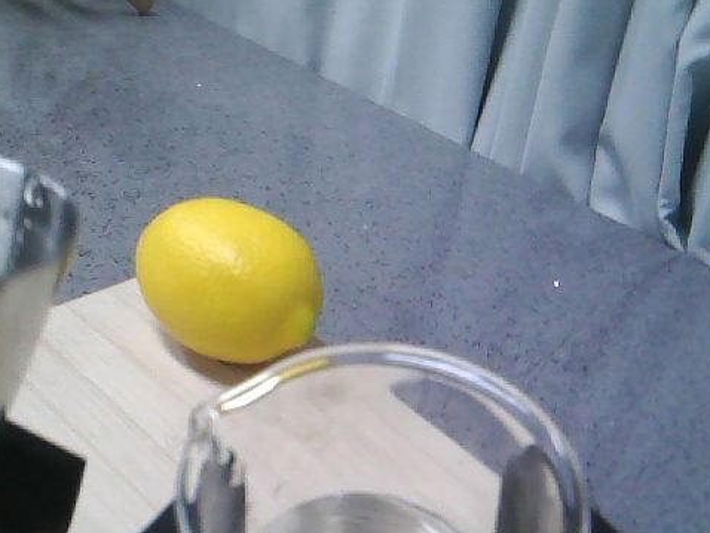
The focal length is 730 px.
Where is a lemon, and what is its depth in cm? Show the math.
Pixel: (228, 275)
Opposite edges: (137, 250), (320, 311)
Span in the image = sqrt((320 - 137)**2 + (311 - 250)**2) = 193 px
Real span ~ 8.0 cm
Depth = focal length * real span / span in the image = 730 * 8.0 / 193 = 30.3 cm
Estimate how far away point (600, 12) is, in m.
0.53
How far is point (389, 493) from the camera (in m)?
0.12
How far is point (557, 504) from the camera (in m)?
0.10
